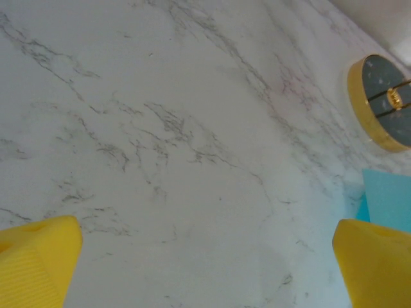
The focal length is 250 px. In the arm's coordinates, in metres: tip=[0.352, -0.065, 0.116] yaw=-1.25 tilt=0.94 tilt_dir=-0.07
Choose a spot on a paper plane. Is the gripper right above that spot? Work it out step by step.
Paper plane: pixel (388, 202)
Spot straight below the gripper: (140, 232)
Error right in the image: about 0.237 m
Error up in the image: about 0.034 m
Image right, in the arm's axes = (cos(yaw), sin(yaw)) = (cos(-1.25), sin(-1.25)) = (0.315, -0.949)
Image up, in the arm's axes = (-sin(yaw), cos(yaw)) = (0.949, 0.315)
Move = error right * image right + error up * image up = 0.237 * (0.315, -0.949) + 0.034 * (0.949, 0.315) = (0.107, -0.214) m
Target = tip + move = (0.352, -0.065) + (0.107, -0.214) = (0.459, -0.279) m
Distance to move = sqrt(0.107^2 + (-0.214)^2) = 0.239 m
Lined up (within 0.02 m)? 0.239 >= 0.02, so no
